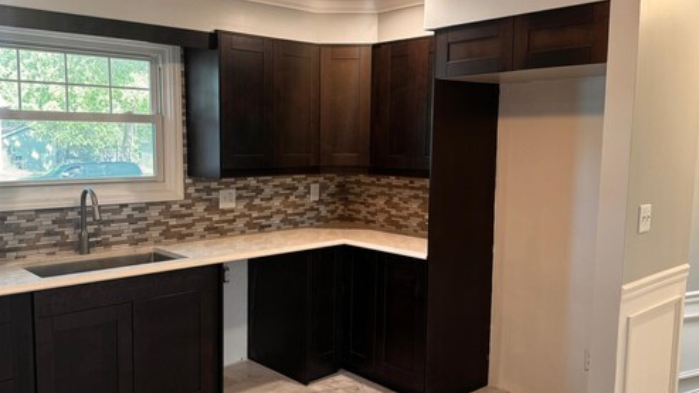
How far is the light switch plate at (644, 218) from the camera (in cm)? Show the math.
Edges: (645, 203), (644, 233)
Actual span ≈ 12.9 cm
Span in the image = √((645 - 644)² + (233 - 203)²) = 30 px
Focal length ≈ 610 px
Depth = focal length · actual span / span in the image = 610 · 12.9 / 30 = 262.3 cm
